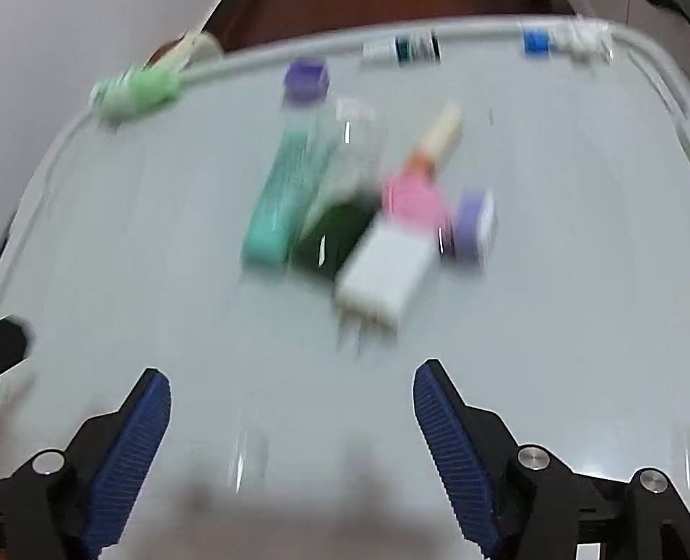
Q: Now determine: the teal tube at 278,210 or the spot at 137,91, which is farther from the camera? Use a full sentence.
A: Between the teal tube at 278,210 and the spot at 137,91, the more distant from the lens is the spot at 137,91.
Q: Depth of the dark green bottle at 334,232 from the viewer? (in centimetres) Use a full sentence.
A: The distance from the camera to the dark green bottle at 334,232 is 25.0 centimeters.
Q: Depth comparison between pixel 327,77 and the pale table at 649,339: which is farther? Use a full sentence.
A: Seen from the camera, of pixel 327,77 and the pale table at 649,339 the further one is pixel 327,77.
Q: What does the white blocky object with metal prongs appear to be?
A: It looks like a plug-in power adapter or charger.
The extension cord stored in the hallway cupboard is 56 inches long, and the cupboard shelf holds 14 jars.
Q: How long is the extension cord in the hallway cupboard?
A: 56 inches
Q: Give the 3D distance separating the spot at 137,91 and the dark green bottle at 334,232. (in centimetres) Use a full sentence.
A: As the crow flies, the spot at 137,91 to the dark green bottle at 334,232 is 27.3 centimeters.
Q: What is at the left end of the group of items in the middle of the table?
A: It is a teal, tube-shaped item.
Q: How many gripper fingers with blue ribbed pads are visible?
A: Two fingers
